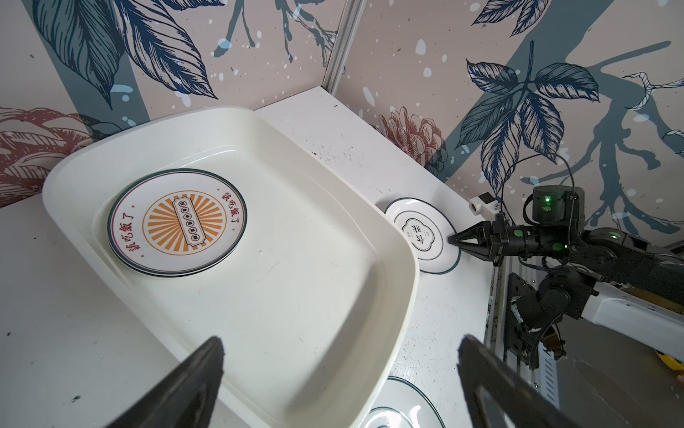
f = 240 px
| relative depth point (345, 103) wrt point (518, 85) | 29.0 cm. |
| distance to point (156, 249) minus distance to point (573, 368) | -17.5 cm. |
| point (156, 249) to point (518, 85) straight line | 79.8 cm. |
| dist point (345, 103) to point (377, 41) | 21.5 cm. |
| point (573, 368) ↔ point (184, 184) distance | 84.5 cm. |
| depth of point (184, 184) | 40.3 cm. |
